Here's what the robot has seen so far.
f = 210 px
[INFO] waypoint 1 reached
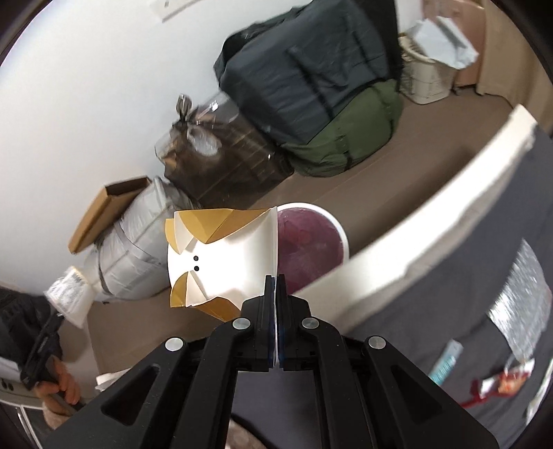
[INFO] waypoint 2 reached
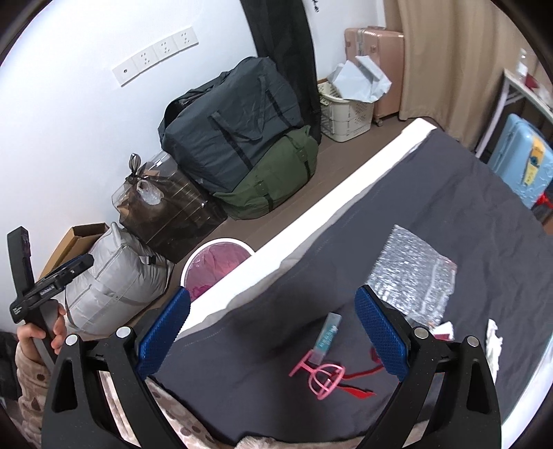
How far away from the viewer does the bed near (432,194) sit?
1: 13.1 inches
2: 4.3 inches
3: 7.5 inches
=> 1: 13.1 inches
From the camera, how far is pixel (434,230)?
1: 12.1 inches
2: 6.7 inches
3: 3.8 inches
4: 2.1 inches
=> 1: 12.1 inches
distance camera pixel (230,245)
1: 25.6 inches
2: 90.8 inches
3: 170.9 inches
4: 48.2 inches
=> 1: 25.6 inches
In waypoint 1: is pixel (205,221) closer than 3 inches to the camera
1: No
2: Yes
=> 1: No
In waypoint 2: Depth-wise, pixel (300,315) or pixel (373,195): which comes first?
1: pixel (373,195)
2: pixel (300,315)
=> 2: pixel (300,315)
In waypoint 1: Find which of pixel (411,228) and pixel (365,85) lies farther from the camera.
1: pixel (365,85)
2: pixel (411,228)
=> 1: pixel (365,85)
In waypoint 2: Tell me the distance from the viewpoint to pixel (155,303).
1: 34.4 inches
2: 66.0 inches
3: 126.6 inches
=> 1: 34.4 inches
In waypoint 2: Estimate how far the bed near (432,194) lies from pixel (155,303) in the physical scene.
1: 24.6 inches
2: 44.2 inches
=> 2: 44.2 inches
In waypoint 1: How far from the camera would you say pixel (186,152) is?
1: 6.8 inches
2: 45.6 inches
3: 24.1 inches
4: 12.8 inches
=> 3: 24.1 inches
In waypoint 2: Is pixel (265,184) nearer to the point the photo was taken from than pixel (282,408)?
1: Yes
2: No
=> 2: No
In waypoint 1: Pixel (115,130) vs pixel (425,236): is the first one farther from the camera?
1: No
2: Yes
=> 2: Yes
